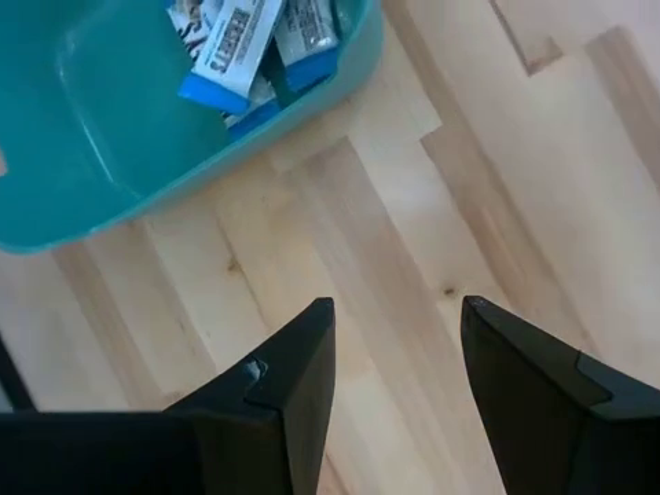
The side-to-side move that centers the gripper on the teal tray located at (x=69, y=68) is 7 inches left.
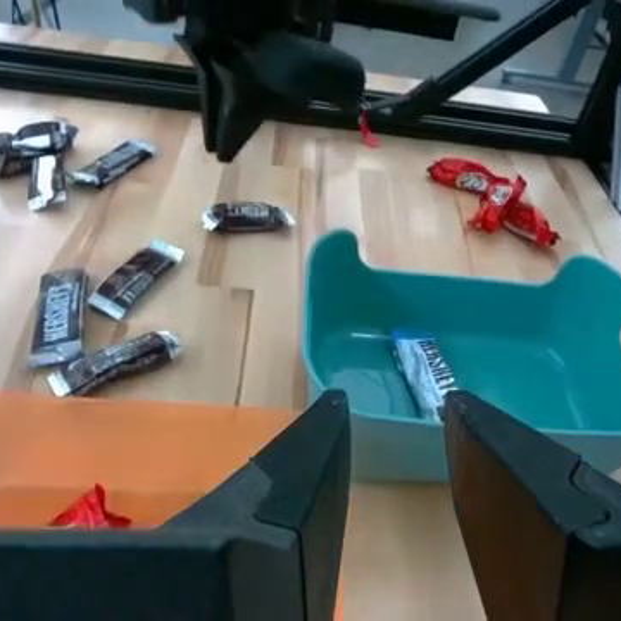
The side-to-side move that centers the gripper on the red candy located at (x=88, y=514) is 5 inches left.
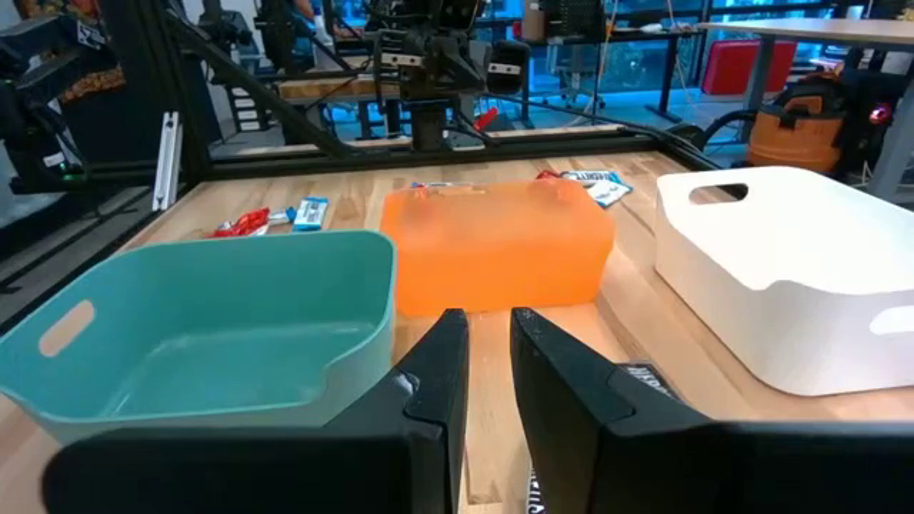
The side-to-side move that centers the gripper on the teal tray located at (x=226, y=333) is 7 inches left.
